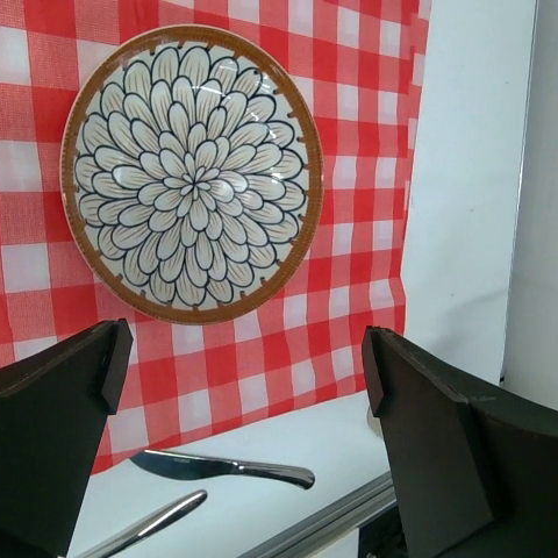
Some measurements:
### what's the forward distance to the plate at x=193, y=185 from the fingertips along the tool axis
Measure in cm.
approx. 19.3 cm

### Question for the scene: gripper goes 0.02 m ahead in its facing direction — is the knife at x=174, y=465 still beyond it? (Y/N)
Y

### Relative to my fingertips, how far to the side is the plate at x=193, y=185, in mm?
left: 47 mm

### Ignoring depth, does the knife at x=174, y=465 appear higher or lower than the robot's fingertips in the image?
lower

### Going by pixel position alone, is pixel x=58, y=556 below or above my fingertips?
below

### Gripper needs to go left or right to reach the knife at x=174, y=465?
left

